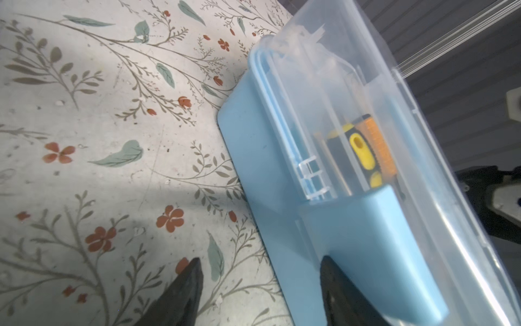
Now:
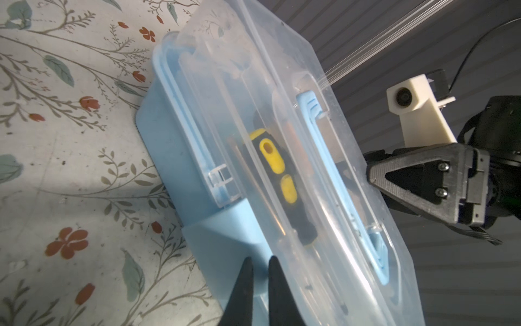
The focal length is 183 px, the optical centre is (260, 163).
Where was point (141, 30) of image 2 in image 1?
[219, 41]
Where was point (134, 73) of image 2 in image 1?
[215, 78]
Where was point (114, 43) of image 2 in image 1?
[200, 53]
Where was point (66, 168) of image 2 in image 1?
[170, 155]
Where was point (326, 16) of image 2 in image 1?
[382, 20]
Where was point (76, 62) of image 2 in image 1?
[176, 69]
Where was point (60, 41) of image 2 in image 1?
[166, 52]
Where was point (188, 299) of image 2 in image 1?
[258, 290]
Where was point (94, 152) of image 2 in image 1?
[188, 143]
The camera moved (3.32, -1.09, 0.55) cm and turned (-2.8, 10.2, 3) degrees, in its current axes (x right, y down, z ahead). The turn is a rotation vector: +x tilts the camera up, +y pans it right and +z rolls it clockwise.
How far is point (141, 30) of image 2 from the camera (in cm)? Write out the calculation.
Same point in image 1: (219, 41)
Lens distortion: small, but non-square pixels can throw off triangulation
Depth ~ 19.8 cm
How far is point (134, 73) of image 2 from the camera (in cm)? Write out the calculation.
Same point in image 1: (215, 78)
Lens distortion: small, but non-square pixels can throw off triangulation
Depth ~ 17.5 cm
